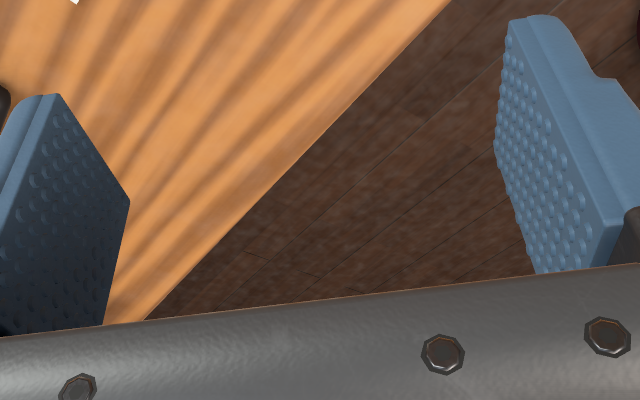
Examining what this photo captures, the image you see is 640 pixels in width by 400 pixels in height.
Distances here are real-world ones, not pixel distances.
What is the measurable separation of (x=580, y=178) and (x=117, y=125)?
1.898 feet

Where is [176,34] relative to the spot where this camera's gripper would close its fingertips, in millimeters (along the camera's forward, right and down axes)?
(385, -127, -135)

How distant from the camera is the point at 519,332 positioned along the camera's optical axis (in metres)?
0.062

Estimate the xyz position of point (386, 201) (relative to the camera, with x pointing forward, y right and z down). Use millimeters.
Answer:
(1880, 225, 5)

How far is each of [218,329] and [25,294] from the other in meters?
0.050

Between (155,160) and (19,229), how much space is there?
0.558 m

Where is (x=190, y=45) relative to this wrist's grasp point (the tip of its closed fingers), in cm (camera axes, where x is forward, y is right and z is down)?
(39.4, -11.6, -12.8)

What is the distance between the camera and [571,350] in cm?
6.0

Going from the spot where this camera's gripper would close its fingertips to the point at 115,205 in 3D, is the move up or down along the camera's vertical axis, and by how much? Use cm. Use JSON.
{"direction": "down", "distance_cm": 1.9}

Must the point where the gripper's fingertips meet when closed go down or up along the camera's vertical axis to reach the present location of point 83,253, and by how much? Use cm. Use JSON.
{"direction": "down", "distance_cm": 3.0}

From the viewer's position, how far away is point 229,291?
2285 millimetres

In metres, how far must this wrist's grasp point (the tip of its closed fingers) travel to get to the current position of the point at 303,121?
0.478

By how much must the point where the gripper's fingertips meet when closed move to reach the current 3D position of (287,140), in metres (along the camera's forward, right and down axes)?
(0.494, -0.030, -0.049)

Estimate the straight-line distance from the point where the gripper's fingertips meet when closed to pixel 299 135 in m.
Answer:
0.492

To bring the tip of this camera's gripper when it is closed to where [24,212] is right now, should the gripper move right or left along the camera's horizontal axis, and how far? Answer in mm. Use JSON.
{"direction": "left", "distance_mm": 48}

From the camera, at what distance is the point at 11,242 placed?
98 mm

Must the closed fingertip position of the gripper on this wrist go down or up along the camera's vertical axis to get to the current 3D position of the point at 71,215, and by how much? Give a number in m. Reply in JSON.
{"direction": "down", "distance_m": 0.021}

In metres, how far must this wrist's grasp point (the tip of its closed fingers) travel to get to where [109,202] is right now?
0.049

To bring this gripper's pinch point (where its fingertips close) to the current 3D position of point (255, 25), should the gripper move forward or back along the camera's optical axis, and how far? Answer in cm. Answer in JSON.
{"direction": "forward", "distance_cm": 38.1}

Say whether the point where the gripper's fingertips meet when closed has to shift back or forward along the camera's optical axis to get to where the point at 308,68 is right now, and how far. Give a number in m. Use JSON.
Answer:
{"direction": "forward", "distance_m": 0.420}
